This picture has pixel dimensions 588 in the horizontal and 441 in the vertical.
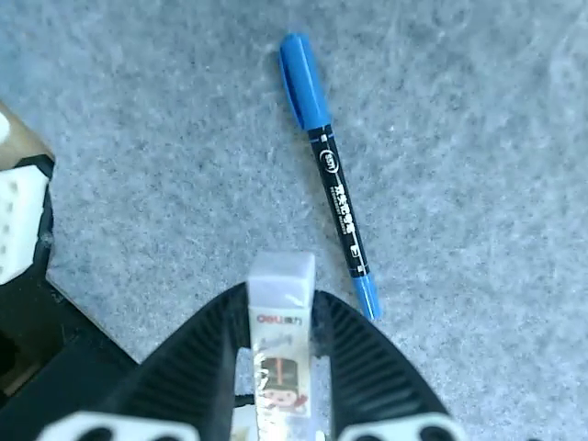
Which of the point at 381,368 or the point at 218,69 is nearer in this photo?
the point at 381,368

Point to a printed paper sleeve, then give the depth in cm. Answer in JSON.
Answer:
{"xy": [282, 354], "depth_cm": 11.7}

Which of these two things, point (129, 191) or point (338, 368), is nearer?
point (338, 368)

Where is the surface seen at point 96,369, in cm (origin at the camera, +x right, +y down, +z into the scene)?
(-11.3, 8.0, 22.5)

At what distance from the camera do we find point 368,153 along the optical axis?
197 mm

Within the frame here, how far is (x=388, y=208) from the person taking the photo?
204 mm

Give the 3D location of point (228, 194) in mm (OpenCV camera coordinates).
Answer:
(-38, -13, 203)

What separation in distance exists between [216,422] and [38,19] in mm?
191

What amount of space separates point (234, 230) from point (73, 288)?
91 mm

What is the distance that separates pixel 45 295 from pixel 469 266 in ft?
0.722

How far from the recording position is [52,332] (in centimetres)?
22.2

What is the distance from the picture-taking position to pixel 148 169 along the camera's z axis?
200 millimetres

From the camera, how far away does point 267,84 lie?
0.189 metres

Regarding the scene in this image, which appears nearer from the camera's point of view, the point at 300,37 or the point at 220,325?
the point at 220,325

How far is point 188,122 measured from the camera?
0.194 metres

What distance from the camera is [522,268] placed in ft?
0.694

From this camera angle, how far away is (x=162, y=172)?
201 millimetres

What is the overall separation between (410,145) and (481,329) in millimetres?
107
